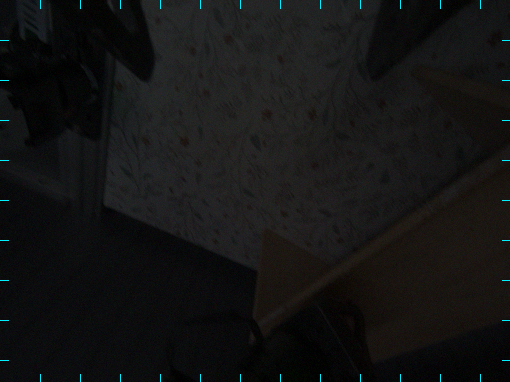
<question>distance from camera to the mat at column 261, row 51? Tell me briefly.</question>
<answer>Approximately 31.5cm.</answer>
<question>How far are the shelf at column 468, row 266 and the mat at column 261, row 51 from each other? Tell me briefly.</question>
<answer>Somewhere around 34.7cm.</answer>
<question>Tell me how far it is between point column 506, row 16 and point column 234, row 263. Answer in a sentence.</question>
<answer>I'd say 67.3cm.</answer>
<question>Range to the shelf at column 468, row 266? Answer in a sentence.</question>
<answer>I'd estimate 20.5cm.</answer>
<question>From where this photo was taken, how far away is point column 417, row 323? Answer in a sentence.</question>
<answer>It's 27.0cm away.</answer>
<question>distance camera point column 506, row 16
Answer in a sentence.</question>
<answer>I'd say 25.9cm.</answer>
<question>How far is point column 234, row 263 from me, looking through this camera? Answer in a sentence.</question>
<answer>Its depth is about 64.3cm.</answer>
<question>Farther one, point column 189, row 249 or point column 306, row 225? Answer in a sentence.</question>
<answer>Point column 189, row 249 is the farther one.</answer>
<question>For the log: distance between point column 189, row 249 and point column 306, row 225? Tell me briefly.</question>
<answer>About 33.4cm.</answer>
